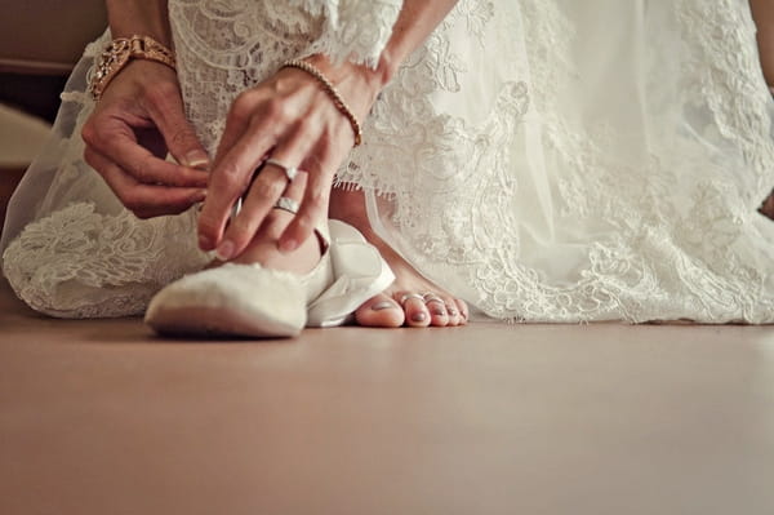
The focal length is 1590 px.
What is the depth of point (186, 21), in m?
1.05
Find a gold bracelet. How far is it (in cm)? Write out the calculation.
Location: (330, 94)
Edges: (298, 60), (361, 142)
Apparent size = √((361 - 298)² + (142 - 60)²) = 103 px
Actual size ≈ 6.5 cm
Depth = focal length × actual size / apparent size = 1590 × 6.5 / 103 = 100.3 cm
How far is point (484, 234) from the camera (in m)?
1.17
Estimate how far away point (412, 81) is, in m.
1.09
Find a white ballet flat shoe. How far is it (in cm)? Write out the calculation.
Location: (274, 293)
Edges: (145, 319), (390, 270)
Apparent size = √((390 - 145)² + (319 - 270)²) = 250 px
Actual size ≈ 15.3 cm
Depth = focal length × actual size / apparent size = 1590 × 15.3 / 250 = 97.3 cm
